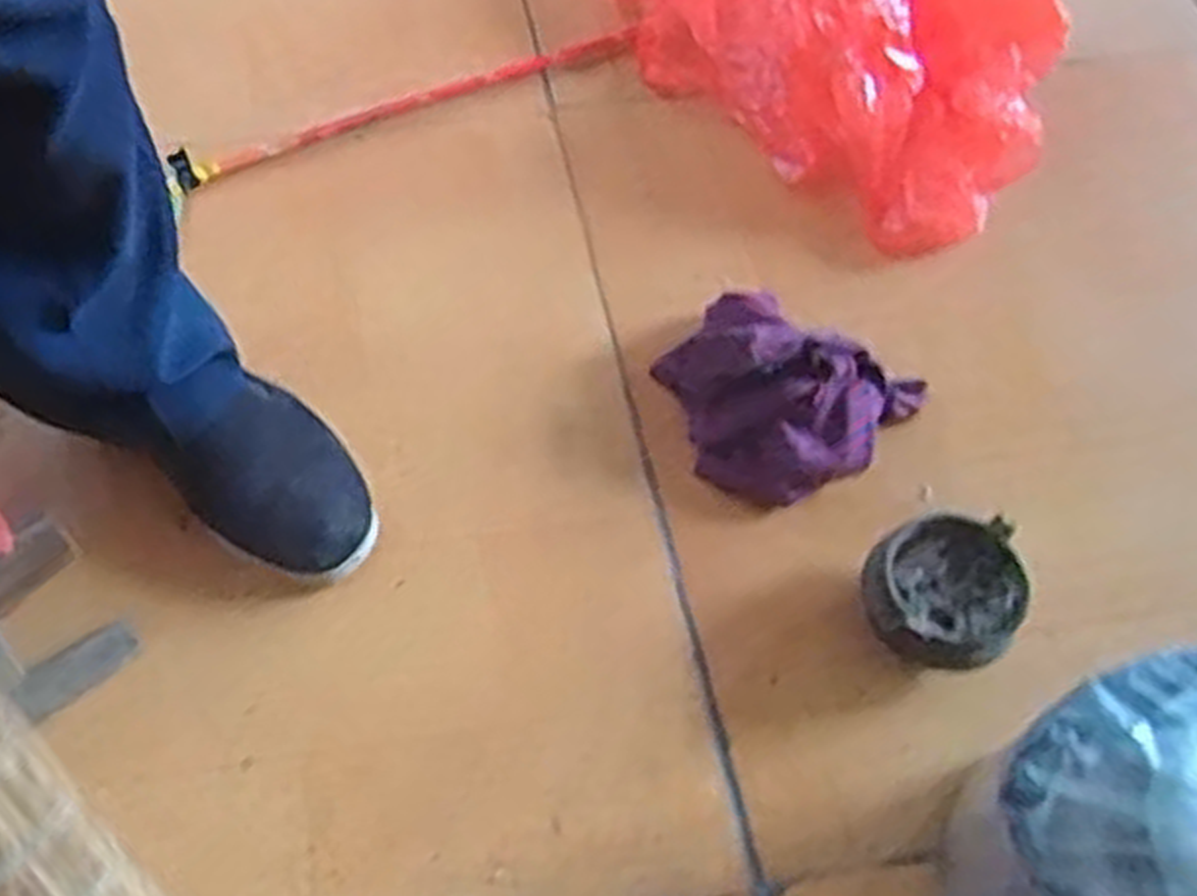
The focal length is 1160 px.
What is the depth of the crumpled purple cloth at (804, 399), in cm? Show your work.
Opposite edges: (669, 349), (870, 465)
Real size ≈ 15.4 cm
Size in the image = √((870 − 669)² + (465 − 349)²) = 232 px
Depth = focal length × real size ÷ size in the image = 1160 × 15.4 ÷ 232 = 77.0 cm
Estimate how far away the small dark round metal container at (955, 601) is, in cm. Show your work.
Opposite edges: (860, 590), (1030, 590)
Real size ≈ 10.3 cm
Size in the image = 1030 − 860 = 170 px
Depth = focal length × real size ÷ size in the image = 1160 × 10.3 ÷ 170 = 70.3 cm
